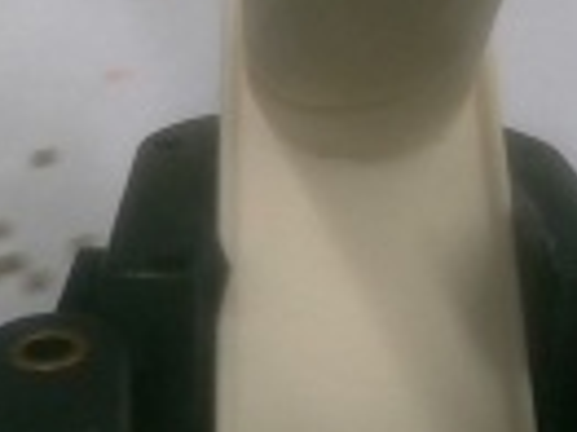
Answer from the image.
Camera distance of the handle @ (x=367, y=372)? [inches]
3.3 inches
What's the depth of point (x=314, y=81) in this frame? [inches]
3.7 inches
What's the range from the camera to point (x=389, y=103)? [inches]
3.8 inches
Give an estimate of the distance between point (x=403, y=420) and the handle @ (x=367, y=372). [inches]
0.2 inches
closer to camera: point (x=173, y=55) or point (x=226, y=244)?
point (x=226, y=244)
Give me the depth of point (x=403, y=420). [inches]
3.2 inches
